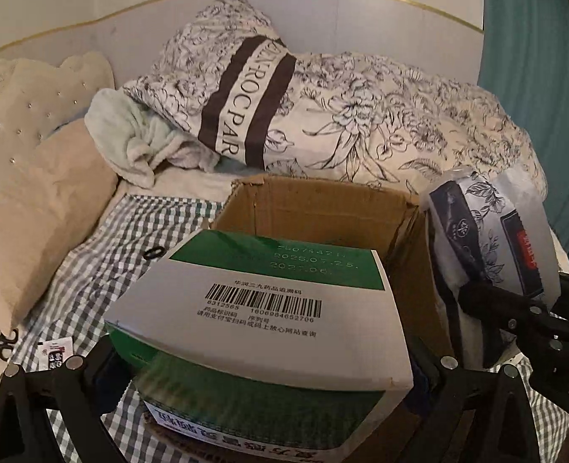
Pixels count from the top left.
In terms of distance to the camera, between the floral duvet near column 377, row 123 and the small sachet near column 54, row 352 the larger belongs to the floral duvet.
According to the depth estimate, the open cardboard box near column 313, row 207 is 30.1 cm from the camera.
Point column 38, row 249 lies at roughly 25.7 cm from the camera.
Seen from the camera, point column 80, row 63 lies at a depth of 81.6 cm.
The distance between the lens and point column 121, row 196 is 48.1 cm.
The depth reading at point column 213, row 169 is 57.8 cm.
